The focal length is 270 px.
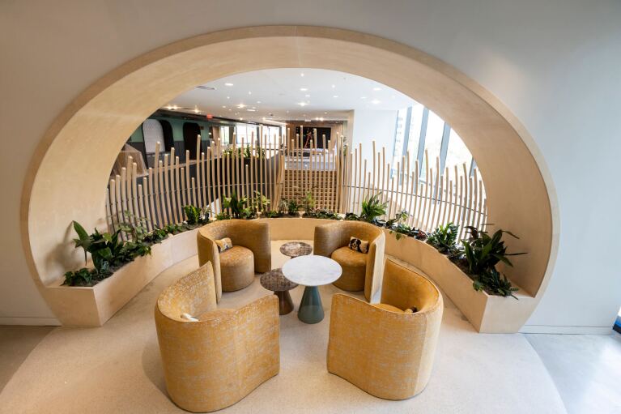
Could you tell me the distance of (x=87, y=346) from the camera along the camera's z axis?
297cm

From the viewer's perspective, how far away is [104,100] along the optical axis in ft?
9.37

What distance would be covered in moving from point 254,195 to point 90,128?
3.45 metres

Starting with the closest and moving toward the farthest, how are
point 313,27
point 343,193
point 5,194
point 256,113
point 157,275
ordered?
point 313,27, point 5,194, point 157,275, point 343,193, point 256,113

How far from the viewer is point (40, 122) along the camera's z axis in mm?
2791

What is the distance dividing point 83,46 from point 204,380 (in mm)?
3220

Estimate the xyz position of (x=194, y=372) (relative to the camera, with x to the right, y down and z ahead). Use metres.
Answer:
(-0.93, 1.32, 2.15)

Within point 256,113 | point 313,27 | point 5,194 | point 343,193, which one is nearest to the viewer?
point 313,27

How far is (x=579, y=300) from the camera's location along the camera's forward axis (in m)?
3.35

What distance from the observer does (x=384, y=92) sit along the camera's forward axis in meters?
6.84

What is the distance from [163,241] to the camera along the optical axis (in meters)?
4.49

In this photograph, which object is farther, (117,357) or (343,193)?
(343,193)

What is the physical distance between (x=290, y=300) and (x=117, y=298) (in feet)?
7.34

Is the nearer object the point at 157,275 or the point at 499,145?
the point at 499,145

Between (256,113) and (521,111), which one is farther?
(256,113)

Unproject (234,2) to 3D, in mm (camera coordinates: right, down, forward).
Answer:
(-685, -1837, 2420)

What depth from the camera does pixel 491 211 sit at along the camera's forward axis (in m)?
3.89

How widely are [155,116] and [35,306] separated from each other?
1297cm

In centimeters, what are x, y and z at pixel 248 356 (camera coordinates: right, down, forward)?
(-54, 130, 234)

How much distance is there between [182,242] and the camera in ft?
15.9

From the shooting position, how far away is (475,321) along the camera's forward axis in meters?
3.37

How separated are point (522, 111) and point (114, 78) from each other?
13.3 ft

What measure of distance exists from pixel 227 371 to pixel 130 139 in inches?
557
